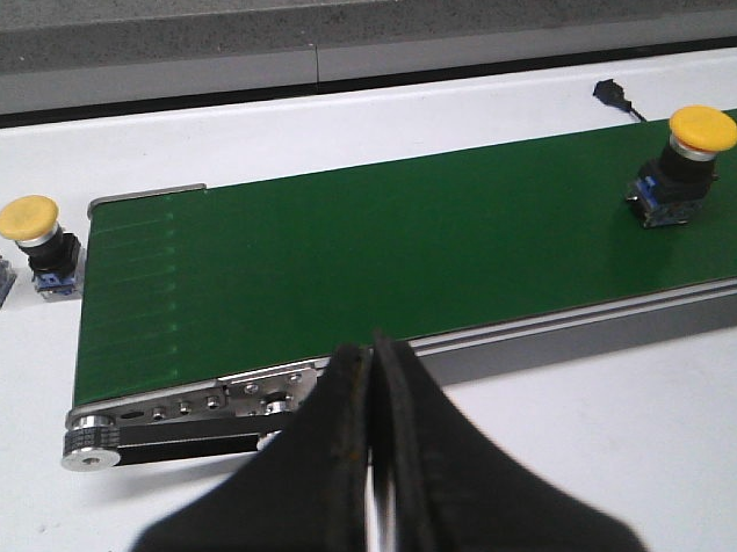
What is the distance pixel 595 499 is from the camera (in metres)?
0.345

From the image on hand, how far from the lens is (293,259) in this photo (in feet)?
1.189

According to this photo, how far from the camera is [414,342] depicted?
0.329 metres

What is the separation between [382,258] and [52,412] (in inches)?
9.18

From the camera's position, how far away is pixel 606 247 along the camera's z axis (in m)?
0.368

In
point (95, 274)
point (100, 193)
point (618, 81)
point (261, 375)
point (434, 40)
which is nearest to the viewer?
point (261, 375)

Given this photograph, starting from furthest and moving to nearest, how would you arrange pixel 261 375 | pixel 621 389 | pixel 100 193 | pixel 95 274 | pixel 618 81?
pixel 618 81, pixel 100 193, pixel 621 389, pixel 95 274, pixel 261 375

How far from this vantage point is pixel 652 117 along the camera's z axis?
554mm

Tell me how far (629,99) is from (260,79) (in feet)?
1.214

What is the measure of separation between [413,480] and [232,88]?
546 mm

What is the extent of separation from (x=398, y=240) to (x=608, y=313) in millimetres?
137

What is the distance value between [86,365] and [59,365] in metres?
0.094

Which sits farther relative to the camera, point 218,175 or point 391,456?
point 218,175

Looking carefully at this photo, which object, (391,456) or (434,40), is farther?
(434,40)

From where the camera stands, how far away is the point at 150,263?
1.180 ft

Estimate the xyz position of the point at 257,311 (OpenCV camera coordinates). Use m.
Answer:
(-0.066, 0.021, 0.338)

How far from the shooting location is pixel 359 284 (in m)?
0.350

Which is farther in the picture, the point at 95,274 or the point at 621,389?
the point at 621,389

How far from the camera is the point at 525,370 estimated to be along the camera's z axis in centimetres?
39.3

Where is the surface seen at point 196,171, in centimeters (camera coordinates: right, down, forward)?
(-15.3, -9.4, 50.5)

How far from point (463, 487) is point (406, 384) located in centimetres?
3.1

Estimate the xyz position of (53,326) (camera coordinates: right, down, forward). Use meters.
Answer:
(-0.224, 0.036, 0.411)

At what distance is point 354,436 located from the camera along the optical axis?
0.083 metres
